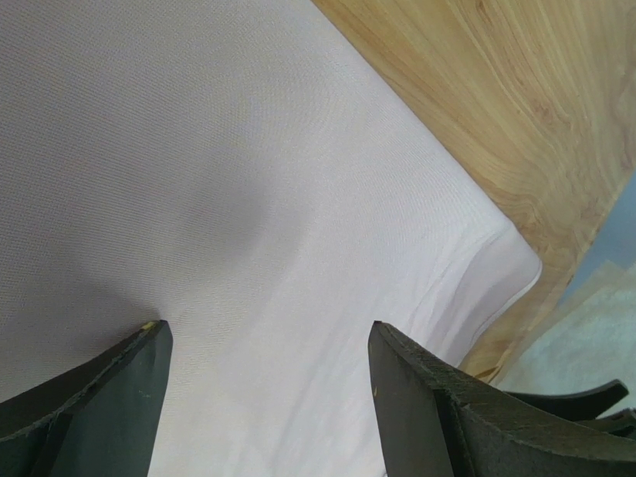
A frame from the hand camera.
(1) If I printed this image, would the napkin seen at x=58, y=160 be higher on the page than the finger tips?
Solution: yes
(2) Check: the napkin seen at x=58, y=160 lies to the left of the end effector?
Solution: yes
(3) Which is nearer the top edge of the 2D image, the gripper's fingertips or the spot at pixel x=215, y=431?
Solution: the gripper's fingertips
